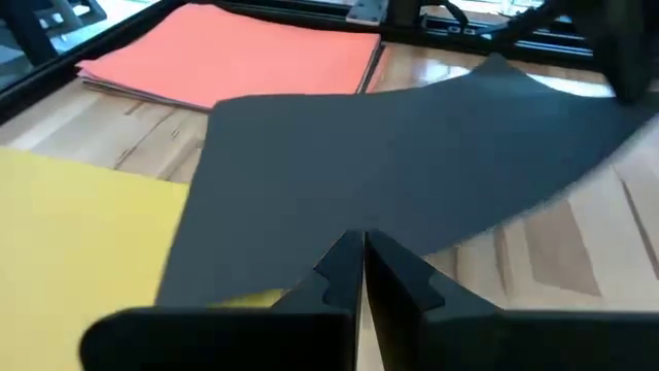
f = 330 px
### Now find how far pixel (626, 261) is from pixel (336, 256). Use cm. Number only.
27.7

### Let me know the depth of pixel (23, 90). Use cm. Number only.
35.1

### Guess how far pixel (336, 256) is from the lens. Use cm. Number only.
8.1

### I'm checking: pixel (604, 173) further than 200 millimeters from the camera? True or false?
True

